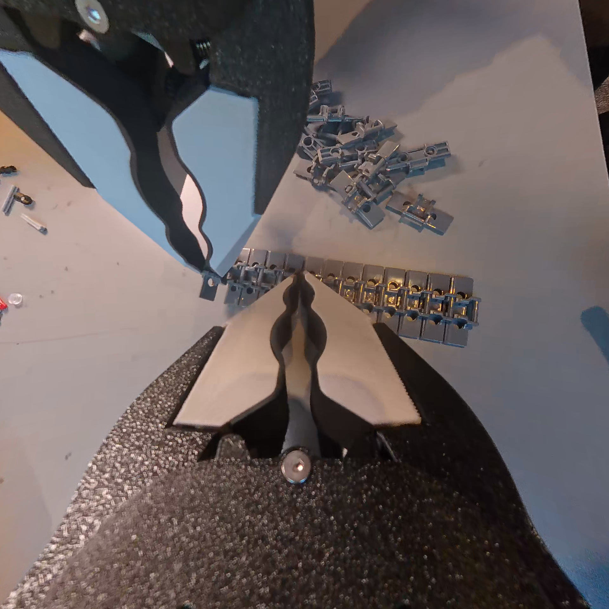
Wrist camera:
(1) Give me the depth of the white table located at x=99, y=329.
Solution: 18 centimetres
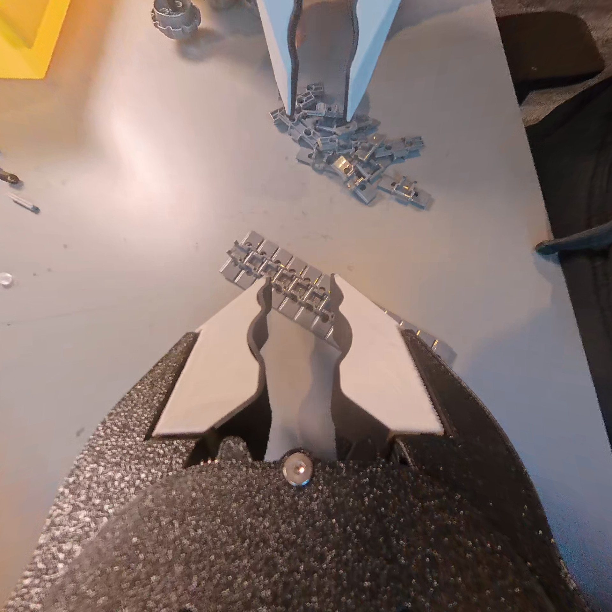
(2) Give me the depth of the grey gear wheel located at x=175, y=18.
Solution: 21 centimetres
